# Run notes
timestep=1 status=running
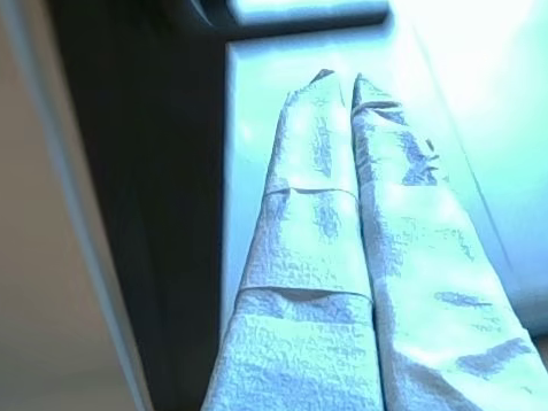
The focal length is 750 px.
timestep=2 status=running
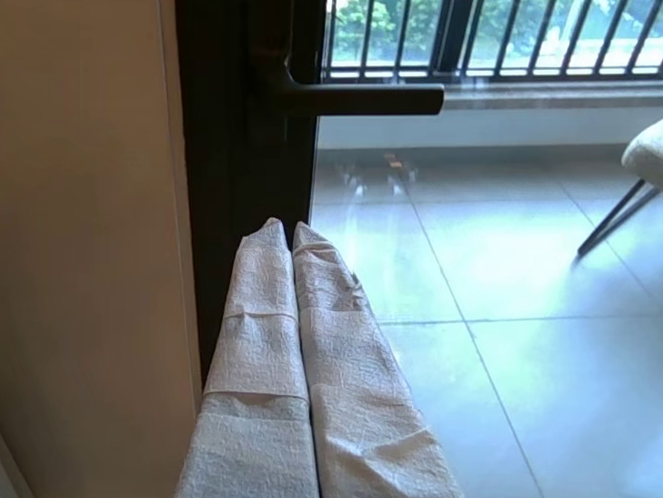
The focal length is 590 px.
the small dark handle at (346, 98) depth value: 41.3 cm
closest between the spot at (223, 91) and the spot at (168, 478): The spot at (223, 91)
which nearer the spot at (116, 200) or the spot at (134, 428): The spot at (116, 200)
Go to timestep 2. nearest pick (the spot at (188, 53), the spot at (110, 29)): The spot at (110, 29)
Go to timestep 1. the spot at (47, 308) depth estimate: 50.1 cm
